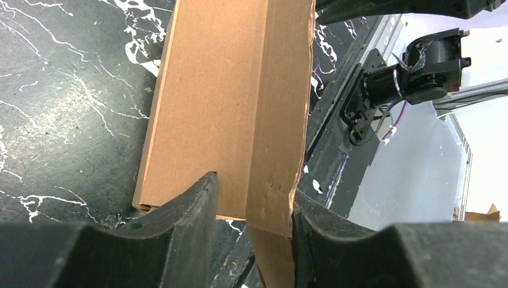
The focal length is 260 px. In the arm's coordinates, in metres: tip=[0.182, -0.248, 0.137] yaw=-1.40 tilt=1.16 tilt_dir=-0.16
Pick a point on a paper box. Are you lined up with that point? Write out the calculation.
Paper box: pixel (228, 122)
Going straight down, the gripper lands at: (244, 177)
Error right in the picture: about -0.004 m
Error up in the picture: about 0.034 m
Picture right, in the arm's axes = (cos(yaw), sin(yaw)) = (cos(-1.40), sin(-1.40)) = (0.170, -0.985)
Picture up, in the arm's axes = (-sin(yaw), cos(yaw)) = (0.985, 0.170)
Move = error right * picture right + error up * picture up = -0.004 * (0.170, -0.985) + 0.034 * (0.985, 0.170) = (0.033, 0.010) m
New position = tip + move = (0.182, -0.248) + (0.033, 0.010) = (0.215, -0.238) m
Length of the move = sqrt(0.033^2 + 0.010^2) = 0.034 m
Lined up (within 0.02 m)? 0.034 >= 0.02, so no
